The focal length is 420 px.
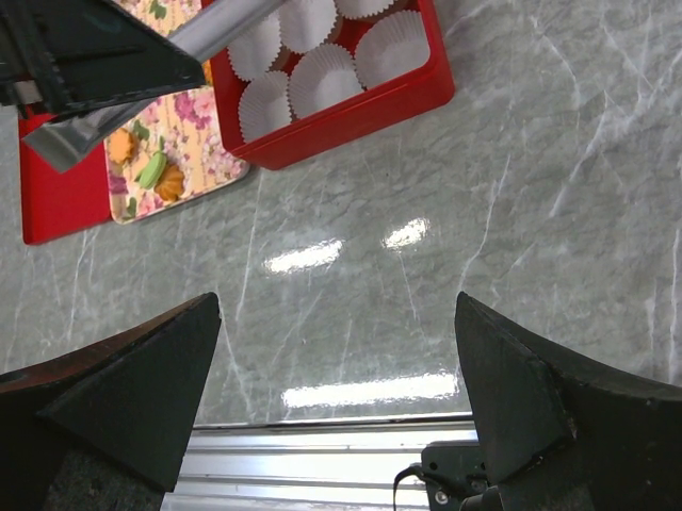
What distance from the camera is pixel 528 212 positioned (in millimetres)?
319

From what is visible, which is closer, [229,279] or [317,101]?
[317,101]

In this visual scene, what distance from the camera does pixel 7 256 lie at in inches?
25.12

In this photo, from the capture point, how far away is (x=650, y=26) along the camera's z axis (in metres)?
0.291

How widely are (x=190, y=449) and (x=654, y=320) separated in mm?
451

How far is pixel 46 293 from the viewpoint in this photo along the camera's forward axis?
0.589 m

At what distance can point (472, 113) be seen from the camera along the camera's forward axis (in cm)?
34.1

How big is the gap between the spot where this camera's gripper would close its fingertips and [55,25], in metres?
0.187

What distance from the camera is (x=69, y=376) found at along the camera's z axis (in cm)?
7.6

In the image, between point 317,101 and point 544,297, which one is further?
point 317,101

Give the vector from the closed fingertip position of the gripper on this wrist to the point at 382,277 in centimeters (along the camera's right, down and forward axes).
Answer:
(3.3, 0.3, 21.8)

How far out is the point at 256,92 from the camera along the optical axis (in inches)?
16.05

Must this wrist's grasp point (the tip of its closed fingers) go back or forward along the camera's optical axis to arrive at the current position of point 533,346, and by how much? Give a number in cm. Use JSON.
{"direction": "back", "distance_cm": 5.5}

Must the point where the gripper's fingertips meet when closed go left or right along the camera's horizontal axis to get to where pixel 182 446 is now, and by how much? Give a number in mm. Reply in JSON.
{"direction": "left", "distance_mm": 42}

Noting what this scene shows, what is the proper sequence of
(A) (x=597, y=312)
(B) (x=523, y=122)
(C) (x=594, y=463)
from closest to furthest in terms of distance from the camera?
1. (C) (x=594, y=463)
2. (A) (x=597, y=312)
3. (B) (x=523, y=122)

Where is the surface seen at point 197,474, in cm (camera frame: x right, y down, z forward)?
(-16.4, 23.8, 44.7)

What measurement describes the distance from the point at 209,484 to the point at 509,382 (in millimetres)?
446

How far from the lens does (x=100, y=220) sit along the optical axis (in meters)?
0.533

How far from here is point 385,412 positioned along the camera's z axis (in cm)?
36.0

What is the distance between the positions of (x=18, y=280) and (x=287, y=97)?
53.2 cm

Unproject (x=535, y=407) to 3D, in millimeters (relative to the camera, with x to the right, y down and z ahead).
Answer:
(37, 30, 82)

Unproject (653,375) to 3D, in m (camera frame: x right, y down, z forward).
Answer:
(0.204, 0.082, 0.279)

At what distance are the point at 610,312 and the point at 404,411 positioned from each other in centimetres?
17.6

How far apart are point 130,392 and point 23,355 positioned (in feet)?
2.232

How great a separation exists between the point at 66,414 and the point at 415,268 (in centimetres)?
30.3

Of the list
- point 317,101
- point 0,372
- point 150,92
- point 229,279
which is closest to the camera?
point 150,92

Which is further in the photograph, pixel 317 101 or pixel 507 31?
pixel 317 101
